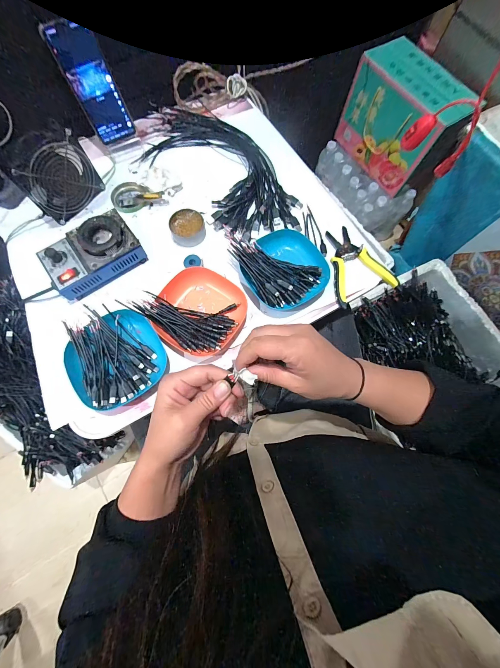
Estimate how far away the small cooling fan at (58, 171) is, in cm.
45.0
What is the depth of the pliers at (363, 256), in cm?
47.5
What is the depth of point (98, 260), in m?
0.41
